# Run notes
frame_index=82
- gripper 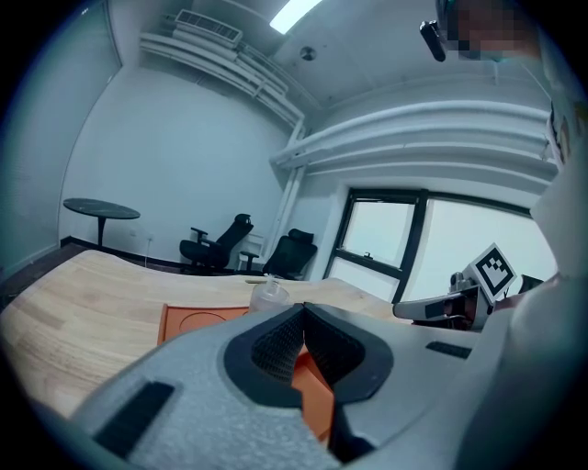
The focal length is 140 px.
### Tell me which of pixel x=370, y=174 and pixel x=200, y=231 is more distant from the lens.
Pixel x=200, y=231

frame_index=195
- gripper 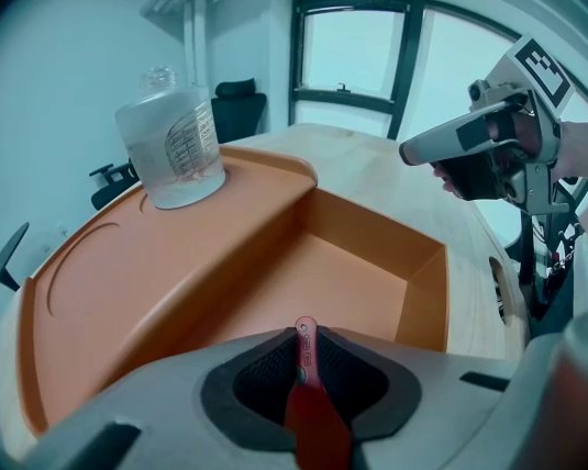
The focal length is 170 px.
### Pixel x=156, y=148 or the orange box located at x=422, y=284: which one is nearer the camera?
Pixel x=156, y=148

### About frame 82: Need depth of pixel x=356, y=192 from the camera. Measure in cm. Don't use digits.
One hundred seventy-three centimetres

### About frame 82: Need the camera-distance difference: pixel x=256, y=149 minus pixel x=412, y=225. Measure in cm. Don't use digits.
Seventy-eight centimetres

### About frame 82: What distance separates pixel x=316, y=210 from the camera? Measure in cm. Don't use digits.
One hundred eighty-five centimetres

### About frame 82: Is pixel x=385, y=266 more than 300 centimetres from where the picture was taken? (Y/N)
N

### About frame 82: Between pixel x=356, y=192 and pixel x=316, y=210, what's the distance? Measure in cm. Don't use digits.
Fifty-nine centimetres

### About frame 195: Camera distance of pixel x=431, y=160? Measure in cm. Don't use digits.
Eleven centimetres

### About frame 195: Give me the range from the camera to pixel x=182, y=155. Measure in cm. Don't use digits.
Nine centimetres

